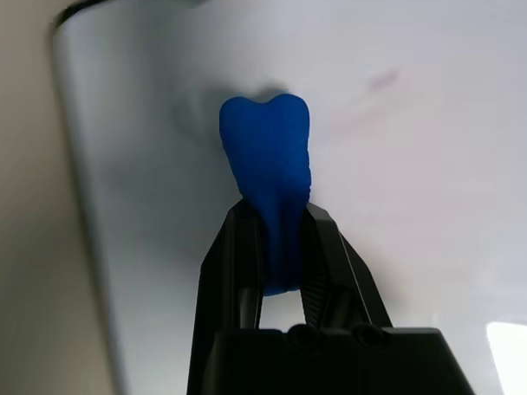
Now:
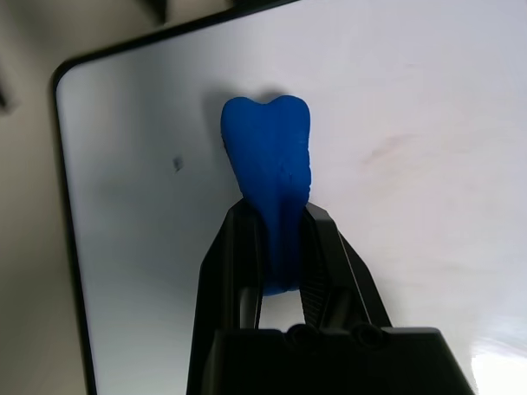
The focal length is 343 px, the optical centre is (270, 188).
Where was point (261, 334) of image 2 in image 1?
on the gripper
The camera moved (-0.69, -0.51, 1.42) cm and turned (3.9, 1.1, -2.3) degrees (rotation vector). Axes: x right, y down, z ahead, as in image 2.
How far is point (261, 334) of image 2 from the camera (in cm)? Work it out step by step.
Same point in image 1: it moves with the camera, so can't triangulate
Estimated depth ≈ 6.5 cm
